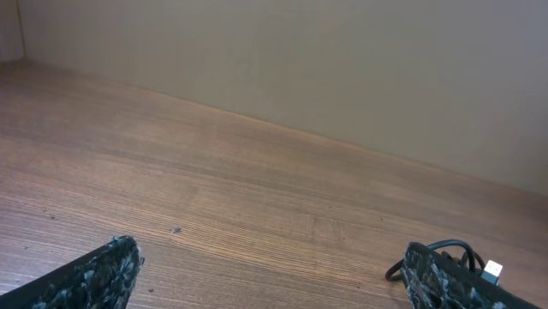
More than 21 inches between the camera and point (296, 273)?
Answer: No.
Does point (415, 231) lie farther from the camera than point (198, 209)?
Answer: Yes.
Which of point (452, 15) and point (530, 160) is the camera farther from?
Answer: Point (530, 160).
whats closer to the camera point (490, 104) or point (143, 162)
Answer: Point (143, 162).
